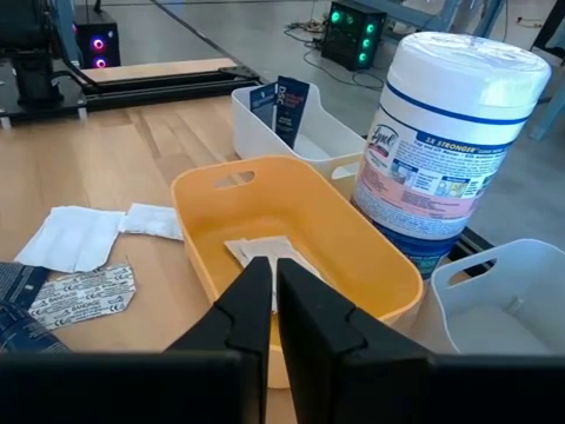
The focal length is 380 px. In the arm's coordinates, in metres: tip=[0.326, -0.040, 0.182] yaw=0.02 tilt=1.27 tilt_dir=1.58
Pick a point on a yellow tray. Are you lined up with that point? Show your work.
Yellow tray: pixel (278, 200)
Going straight down, the gripper lands: below the picture
Error right in the picture ≈ 0.037 m
Error up in the picture ≈ 0.257 m
Picture right, in the arm's axes = (cos(yaw), sin(yaw)) = (cos(0.02), sin(0.02)) = (1.000, 0.020)
Picture up, in the arm's axes = (-sin(yaw), cos(yaw)) = (-0.020, 1.000)
Move = error right × picture right + error up × picture up = 0.037 × (1.000, 0.020) + 0.257 × (-0.020, 1.000) = (0.032, 0.258) m
New position = tip + move = (0.326, -0.040) + (0.032, 0.258) = (0.358, 0.218) m
Distance to move = √(0.032² + 0.258²) = 0.260 m
Lined up (within 0.02 m)? 0.260 ≥ 0.02, so no
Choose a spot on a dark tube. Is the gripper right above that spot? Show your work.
Dark tube: pixel (5, 283)
Going straight down, the gripper lands: below the picture
Error right in the picture ≈ -0.205 m
Error up in the picture ≈ 0.143 m
Picture right, in the arm's axes = (cos(yaw), sin(yaw)) = (cos(0.02), sin(0.02)) = (1.000, 0.020)
Picture up, in the arm's axes = (-sin(yaw), cos(yaw)) = (-0.020, 1.000)
Move = error right × picture right + error up × picture up = -0.205 × (1.000, 0.020) + 0.143 × (-0.020, 1.000) = (-0.208, 0.139) m
New position = tip + move = (0.326, -0.040) + (-0.208, 0.139) = (0.118, 0.099) m
Distance to move = √((-0.208)² + 0.139²) = 0.250 m
Lined up (within 0.02 m)? 0.250 ≥ 0.02, so no
